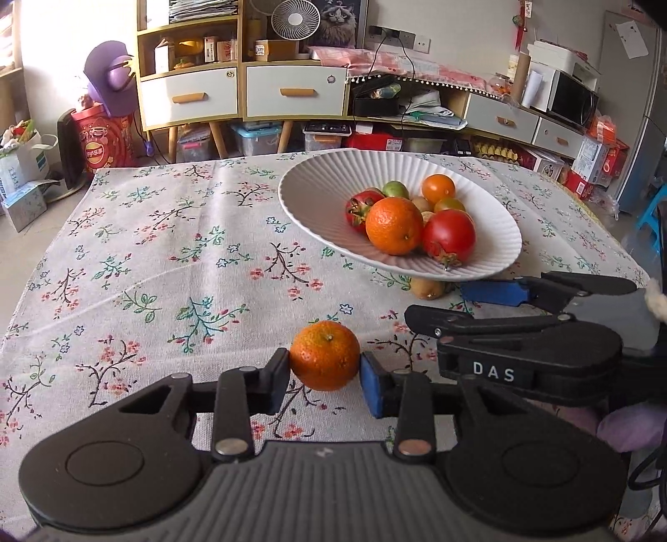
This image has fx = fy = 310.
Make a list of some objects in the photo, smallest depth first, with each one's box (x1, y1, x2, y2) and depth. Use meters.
red tomato: [422, 209, 476, 267]; 0.191 m
red tomato: [345, 188, 385, 235]; 0.232 m
green fruit: [434, 198, 466, 213]; 0.253 m
white plate: [278, 149, 522, 281]; 0.262 m
green fruit: [382, 181, 409, 199]; 0.274 m
white wooden cabinet: [140, 67, 238, 130]; 0.896 m
red bucket: [71, 104, 135, 173]; 0.914 m
white wooden cabinet: [245, 65, 346, 119]; 0.945 m
clear plastic storage box: [177, 125, 213, 163]; 1.053 m
white wooden cabinet: [463, 93, 539, 143]; 1.087 m
clear plastic storage box: [232, 125, 282, 156]; 1.115 m
clear plastic storage box: [304, 132, 342, 151]; 1.146 m
white wooden cabinet: [531, 118, 584, 158]; 1.185 m
clear plastic storage box: [404, 137, 444, 154]; 1.211 m

